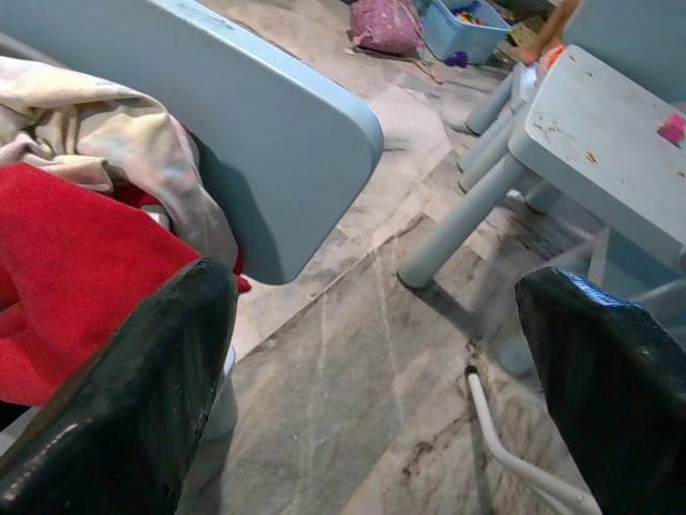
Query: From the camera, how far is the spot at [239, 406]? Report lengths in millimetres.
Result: 801 millimetres
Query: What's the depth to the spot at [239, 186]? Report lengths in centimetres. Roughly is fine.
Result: 34 centimetres
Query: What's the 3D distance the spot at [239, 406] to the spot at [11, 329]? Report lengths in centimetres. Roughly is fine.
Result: 67 centimetres
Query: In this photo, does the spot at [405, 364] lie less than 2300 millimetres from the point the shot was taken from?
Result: yep
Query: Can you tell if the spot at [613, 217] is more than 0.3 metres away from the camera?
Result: yep
